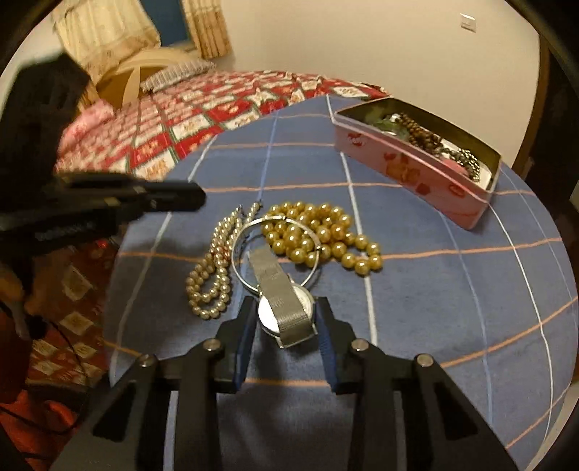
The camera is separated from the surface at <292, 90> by 41.2 cm.
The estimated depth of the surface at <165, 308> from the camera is 14.3 cm.
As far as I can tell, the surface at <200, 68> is 123.7 cm from the camera.
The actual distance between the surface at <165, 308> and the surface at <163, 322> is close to 1.1 cm.
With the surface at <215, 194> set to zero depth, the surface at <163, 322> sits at -8.2 cm.
